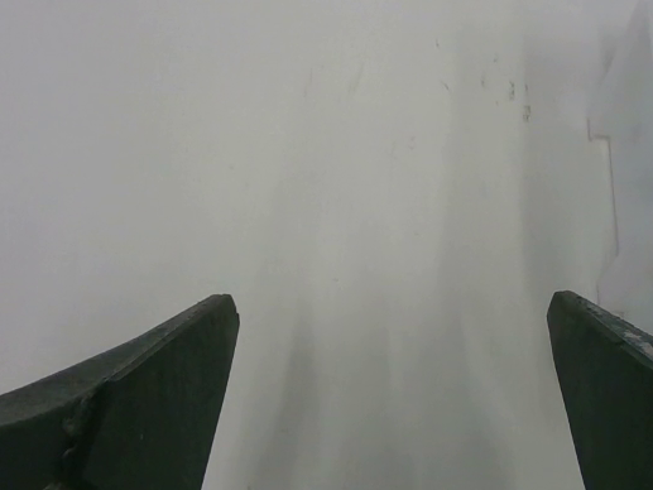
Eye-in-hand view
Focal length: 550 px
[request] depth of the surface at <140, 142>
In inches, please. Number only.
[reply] 11.2
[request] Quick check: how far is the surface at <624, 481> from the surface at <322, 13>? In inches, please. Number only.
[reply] 11.5
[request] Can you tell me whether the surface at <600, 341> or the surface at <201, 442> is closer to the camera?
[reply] surface at <600, 341>
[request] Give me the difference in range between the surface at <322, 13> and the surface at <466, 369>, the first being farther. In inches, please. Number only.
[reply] 4.5
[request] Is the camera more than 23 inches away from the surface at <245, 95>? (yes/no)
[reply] No.
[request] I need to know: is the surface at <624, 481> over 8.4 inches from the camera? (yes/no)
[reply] No.
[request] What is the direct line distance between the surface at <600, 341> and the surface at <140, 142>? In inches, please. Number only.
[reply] 9.5
